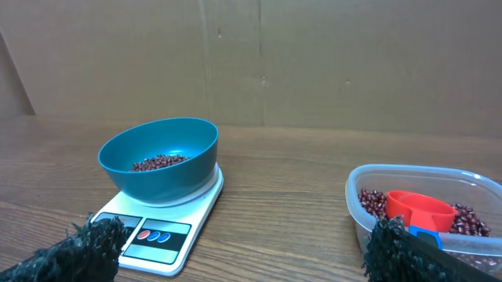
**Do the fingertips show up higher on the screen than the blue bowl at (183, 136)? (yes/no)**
no

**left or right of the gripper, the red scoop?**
right

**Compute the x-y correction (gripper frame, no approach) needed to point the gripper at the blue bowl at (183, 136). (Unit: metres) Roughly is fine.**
left: 0.12, then down: 0.11

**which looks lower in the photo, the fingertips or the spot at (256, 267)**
the spot at (256, 267)

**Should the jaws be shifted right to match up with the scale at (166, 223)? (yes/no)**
no

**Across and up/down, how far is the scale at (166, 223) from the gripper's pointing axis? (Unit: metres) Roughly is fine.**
left: 0.11, then down: 0.16

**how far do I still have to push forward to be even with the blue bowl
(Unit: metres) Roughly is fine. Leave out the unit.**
0.33

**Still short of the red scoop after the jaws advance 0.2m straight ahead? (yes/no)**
no

